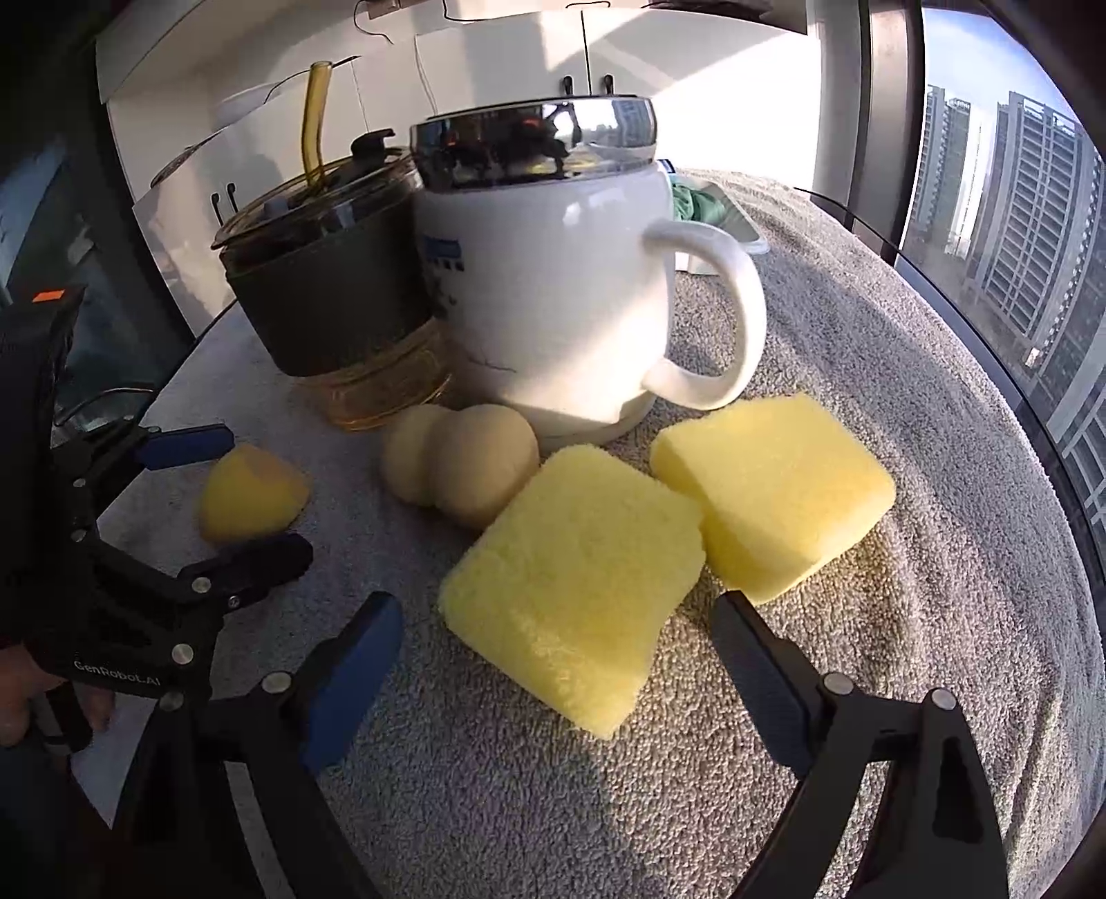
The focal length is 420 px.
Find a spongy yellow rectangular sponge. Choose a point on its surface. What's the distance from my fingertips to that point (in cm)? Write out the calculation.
Where the fingertips would meet: pixel (558, 596), depth ≈ 12.9 cm
Spongy yellow rectangular sponge: pixel (566, 591), depth ≈ 10.0 cm
Ahead = object depth - fingertip depth = 10.0 - 12.9 = -2.9 cm
Right of the fingertips ≈ 0.2 cm
Down from the fingertips ≈ -1.0 cm
Total distance = √(ahead² + right² + down²) = √((-2.9)² + 0.2² + (-1.0)²) = 3.1 cm
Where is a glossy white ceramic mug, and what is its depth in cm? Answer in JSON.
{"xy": [551, 279], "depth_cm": 10.4}
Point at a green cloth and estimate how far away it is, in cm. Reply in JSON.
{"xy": [692, 204], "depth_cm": 25.0}
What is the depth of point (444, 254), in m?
0.104
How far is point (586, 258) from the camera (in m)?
0.100
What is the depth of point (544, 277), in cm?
10.3
